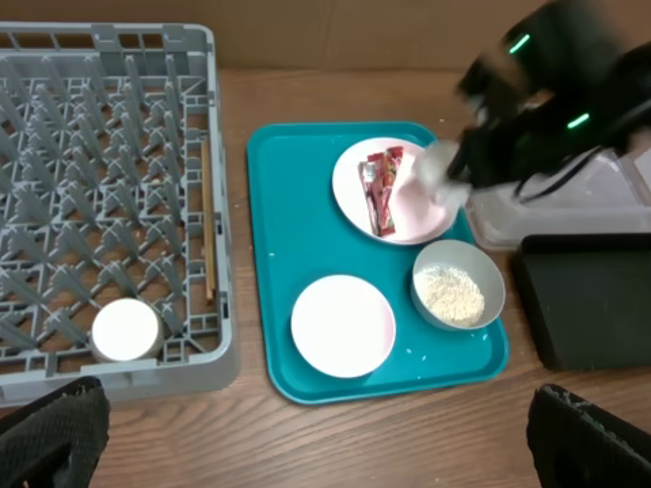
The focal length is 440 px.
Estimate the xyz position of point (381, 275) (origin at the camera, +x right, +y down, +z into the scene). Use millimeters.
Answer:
(75, 43, 592)

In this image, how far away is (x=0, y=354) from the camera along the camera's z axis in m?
0.47

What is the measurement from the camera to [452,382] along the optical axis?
523mm

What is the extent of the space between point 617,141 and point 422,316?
30.2 centimetres

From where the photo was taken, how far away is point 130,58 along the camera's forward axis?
631mm

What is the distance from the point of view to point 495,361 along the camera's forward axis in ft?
1.80

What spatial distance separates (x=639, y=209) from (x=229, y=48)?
64.3cm

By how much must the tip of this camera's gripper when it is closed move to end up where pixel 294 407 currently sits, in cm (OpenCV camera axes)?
(-3.3, 15.2, 40.4)

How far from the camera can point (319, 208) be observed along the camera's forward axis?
2.066 ft

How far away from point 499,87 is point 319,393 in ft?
1.26

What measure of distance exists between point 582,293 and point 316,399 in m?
0.41

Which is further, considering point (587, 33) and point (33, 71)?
point (33, 71)

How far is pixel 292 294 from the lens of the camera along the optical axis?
561 mm

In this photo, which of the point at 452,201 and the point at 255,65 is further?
the point at 255,65

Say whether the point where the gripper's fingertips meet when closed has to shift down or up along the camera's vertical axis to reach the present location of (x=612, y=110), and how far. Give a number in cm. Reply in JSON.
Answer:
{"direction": "up", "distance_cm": 13.3}

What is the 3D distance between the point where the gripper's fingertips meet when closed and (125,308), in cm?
36.4

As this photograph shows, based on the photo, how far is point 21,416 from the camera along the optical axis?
0.07 metres

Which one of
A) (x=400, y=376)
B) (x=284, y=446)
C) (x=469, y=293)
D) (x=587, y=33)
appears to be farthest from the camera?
(x=469, y=293)

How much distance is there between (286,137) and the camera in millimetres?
682

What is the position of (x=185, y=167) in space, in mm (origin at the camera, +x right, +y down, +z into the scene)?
(-198, -108, 618)

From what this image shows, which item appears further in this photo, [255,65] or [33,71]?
[255,65]

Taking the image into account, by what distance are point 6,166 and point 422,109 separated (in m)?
0.63

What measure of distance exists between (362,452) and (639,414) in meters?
0.36

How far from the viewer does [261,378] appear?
0.51 metres

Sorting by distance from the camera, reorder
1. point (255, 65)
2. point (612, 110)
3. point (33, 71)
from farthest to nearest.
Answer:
point (255, 65), point (33, 71), point (612, 110)

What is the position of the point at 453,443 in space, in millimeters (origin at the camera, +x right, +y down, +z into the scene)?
(147, 230, 505)

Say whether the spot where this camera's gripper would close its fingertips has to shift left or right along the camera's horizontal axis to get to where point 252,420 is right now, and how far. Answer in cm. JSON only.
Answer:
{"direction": "left", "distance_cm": 7.9}
